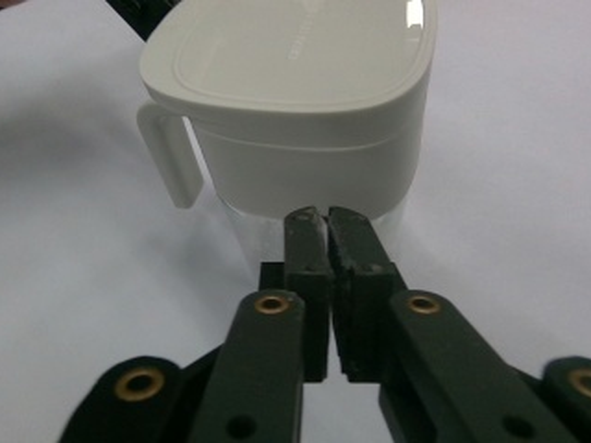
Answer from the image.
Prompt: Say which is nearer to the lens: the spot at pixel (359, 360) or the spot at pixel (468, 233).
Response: The spot at pixel (359, 360).

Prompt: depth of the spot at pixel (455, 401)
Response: 4.9 centimetres.

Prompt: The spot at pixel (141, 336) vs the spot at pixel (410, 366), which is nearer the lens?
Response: The spot at pixel (410, 366).

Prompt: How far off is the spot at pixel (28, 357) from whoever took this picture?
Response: 19.2 centimetres.

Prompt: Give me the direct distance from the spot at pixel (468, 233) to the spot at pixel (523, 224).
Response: 2.7 centimetres.

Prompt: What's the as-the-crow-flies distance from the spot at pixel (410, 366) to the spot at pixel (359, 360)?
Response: 1.9 centimetres.

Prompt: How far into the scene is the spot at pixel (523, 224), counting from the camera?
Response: 20.0 centimetres.

